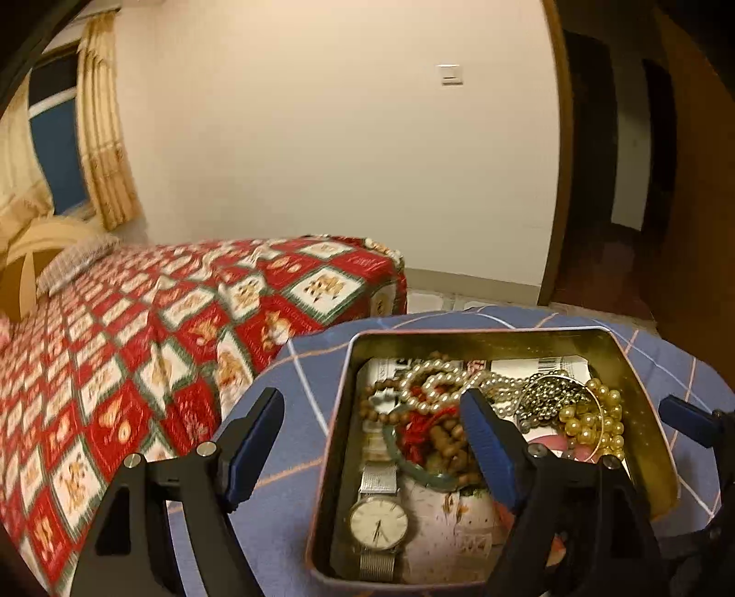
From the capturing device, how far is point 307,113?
3.563 feet

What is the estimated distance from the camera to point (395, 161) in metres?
1.11

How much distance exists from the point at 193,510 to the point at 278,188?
1.62 m

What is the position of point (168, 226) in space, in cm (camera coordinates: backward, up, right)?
(-170.4, 69.7, -156.4)

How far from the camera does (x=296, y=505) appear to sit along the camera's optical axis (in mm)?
136

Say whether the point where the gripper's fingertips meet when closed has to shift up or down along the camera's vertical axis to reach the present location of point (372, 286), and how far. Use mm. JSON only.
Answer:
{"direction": "up", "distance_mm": 76}

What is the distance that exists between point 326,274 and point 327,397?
8.58 inches

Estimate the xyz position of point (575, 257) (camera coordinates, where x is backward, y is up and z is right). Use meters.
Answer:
(-1.630, 0.430, 1.496)

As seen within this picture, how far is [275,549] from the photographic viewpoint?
0.370 feet

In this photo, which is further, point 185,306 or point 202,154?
point 202,154

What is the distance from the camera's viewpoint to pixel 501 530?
0.11 meters

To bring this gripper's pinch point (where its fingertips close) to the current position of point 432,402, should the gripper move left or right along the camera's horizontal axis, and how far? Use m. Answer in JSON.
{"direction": "right", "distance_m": 0.033}

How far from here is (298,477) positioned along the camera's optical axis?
0.15m

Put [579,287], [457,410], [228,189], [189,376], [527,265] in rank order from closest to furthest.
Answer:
[457,410] → [189,376] → [527,265] → [579,287] → [228,189]

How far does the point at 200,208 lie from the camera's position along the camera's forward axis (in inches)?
66.71

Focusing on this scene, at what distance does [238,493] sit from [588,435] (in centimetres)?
18.4

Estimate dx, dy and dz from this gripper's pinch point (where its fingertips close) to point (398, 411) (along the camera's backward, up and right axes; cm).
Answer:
(-2.2, -1.9, 1.6)

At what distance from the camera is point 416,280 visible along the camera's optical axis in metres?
1.45

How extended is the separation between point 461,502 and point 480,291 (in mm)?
1333

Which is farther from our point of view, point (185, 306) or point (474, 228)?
point (474, 228)

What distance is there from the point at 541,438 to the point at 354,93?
1.36m

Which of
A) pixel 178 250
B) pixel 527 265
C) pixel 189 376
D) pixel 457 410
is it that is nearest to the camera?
pixel 457 410

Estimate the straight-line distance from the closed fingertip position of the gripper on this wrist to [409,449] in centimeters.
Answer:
4.6

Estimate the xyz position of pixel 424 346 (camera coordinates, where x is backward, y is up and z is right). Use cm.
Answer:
(-19.0, -2.0, 3.7)

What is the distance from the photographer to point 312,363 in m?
0.22

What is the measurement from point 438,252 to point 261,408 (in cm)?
131.2

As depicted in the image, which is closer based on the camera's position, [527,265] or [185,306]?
[185,306]
